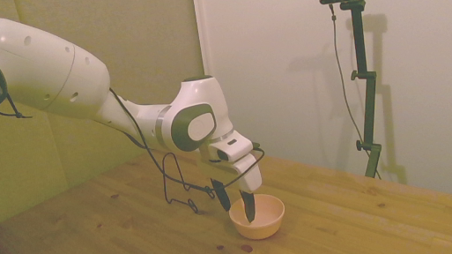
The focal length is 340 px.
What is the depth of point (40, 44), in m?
0.45
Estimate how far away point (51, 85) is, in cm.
46.4
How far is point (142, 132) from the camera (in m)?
0.70
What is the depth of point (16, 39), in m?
0.43
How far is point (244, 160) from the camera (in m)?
0.71
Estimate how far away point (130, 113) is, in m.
0.69
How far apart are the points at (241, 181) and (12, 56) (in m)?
0.48
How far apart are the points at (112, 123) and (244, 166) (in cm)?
27.5
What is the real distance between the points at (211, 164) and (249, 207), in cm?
13.1
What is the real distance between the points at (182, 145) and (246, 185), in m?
0.17
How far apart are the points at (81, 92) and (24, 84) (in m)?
0.07
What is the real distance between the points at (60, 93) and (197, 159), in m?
0.43
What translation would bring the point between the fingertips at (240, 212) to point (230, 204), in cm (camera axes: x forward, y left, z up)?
3.3, 2.3, 0.9
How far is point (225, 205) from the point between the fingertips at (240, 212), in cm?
4.3
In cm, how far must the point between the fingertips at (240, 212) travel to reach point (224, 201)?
4.7
